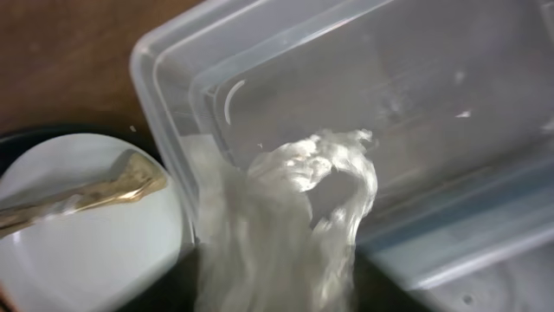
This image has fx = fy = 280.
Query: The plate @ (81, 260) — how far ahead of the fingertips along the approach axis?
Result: Still 126 mm.
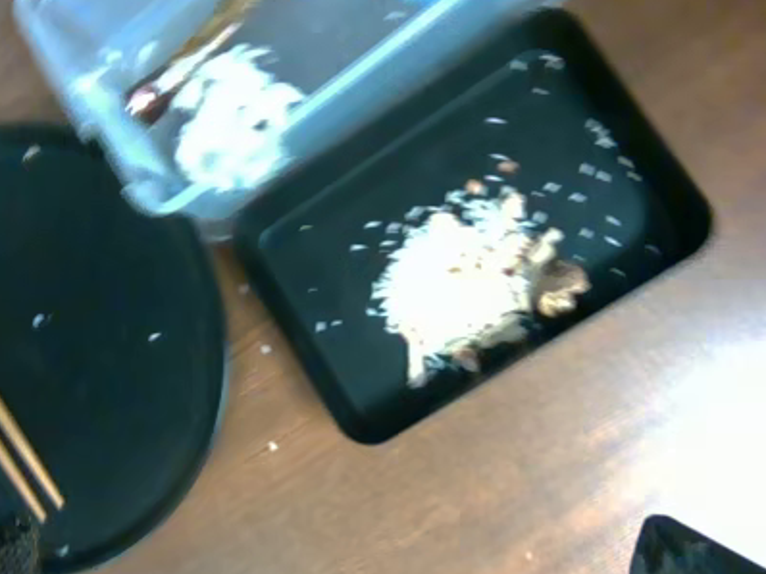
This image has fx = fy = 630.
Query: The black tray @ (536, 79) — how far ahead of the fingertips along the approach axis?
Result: Still 392 mm.
